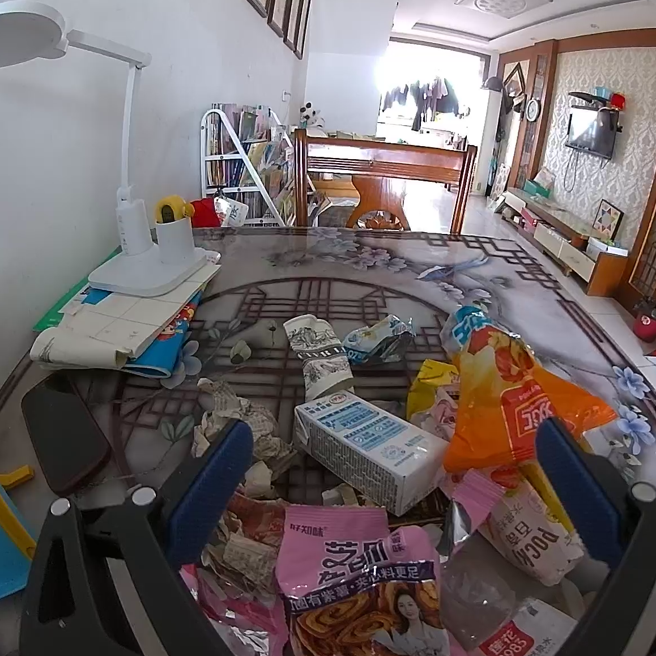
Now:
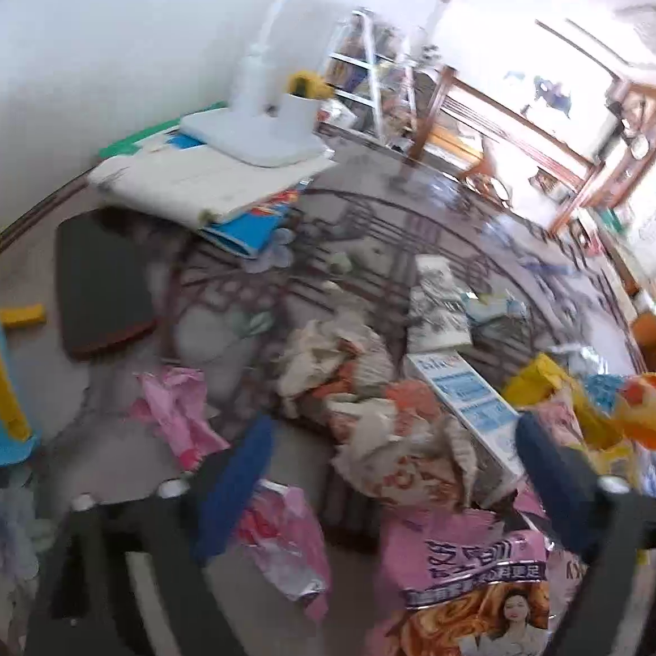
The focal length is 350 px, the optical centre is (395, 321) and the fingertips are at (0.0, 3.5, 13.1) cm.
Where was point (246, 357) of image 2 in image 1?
[179, 457]
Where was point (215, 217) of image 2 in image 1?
[129, 354]
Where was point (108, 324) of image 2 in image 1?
[77, 463]
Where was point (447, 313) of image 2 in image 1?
[320, 361]
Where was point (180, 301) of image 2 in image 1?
[124, 430]
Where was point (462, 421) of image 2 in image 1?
[348, 445]
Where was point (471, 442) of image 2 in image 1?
[361, 461]
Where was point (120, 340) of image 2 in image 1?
[88, 472]
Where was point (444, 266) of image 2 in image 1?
[312, 321]
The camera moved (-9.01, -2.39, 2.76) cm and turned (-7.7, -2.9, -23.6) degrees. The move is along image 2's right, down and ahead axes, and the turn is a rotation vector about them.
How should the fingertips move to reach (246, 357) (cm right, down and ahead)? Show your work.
Match in image 1: (179, 457)
Lens distortion: too large to triangulate
Estimated depth ≈ 23.3 cm
Right of the camera ≈ -10.7 cm
Down from the camera ≈ 2.6 cm
Offset = (right, down, depth) − fingertips = (-10.7, 2.6, 23.3) − (0.0, 3.5, 13.1) = (-10.7, -0.9, 10.2) cm
If I closed now, would that point be between the fingertips? no
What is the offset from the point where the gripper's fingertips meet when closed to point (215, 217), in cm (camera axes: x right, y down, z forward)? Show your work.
Match in image 1: (129, 354)
Lens distortion: too large to triangulate
Estimated depth ≈ 26.8 cm
Right of the camera ≈ -15.8 cm
Down from the camera ≈ -9.2 cm
Offset = (right, down, depth) − fingertips = (-15.8, -9.2, 26.8) − (0.0, 3.5, 13.1) = (-15.8, -12.7, 13.7) cm
If I closed now, would that point be between the fingertips? no
